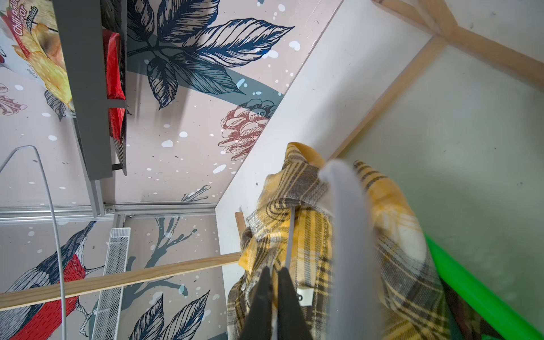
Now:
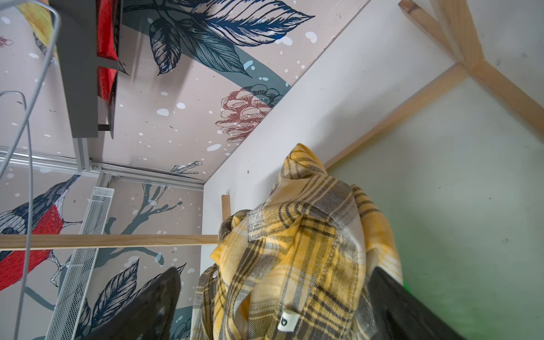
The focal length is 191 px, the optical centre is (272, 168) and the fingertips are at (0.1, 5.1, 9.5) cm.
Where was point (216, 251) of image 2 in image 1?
[243, 257]
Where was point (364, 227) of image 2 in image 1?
[372, 194]
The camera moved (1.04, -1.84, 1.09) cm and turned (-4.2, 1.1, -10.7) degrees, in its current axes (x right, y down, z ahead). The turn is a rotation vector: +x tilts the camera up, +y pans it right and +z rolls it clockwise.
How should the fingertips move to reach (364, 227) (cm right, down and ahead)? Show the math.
Match in image 1: (372, 194)
Lens distortion: small, but non-square pixels can throw off triangulation
Depth ≈ 15.2 cm
Right of the camera ≈ 7.3 cm
Down from the camera ≈ 4.4 cm
From the fingertips = (right, down, depth) − fingertips = (7.3, 4.4, 15.2) − (0.1, 5.1, 9.5) = (7.2, -0.7, 5.7) cm
Between the fingers? no
